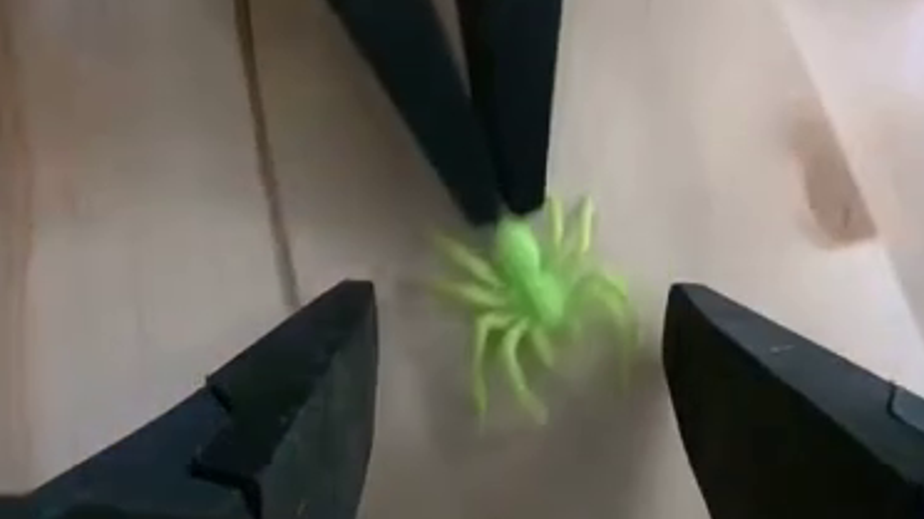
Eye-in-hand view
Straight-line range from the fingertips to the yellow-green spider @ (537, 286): 0.4 in.
